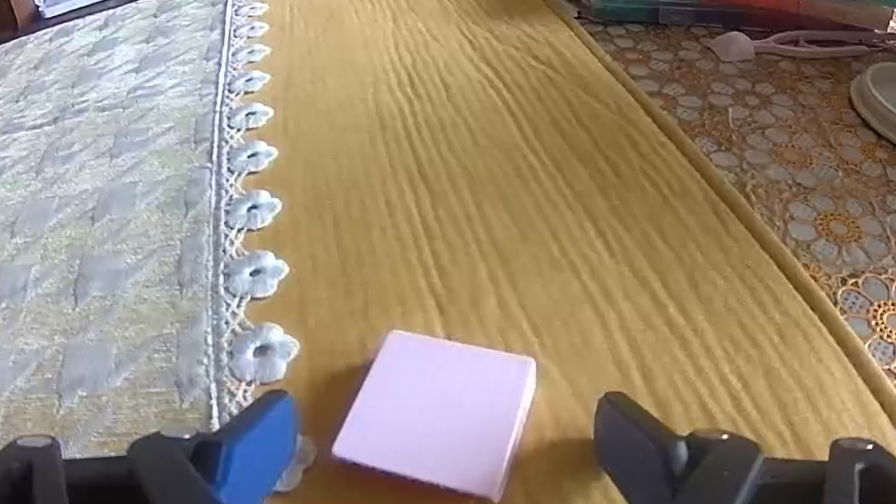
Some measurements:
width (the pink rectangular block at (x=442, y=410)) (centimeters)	4
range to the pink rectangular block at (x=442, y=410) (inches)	6
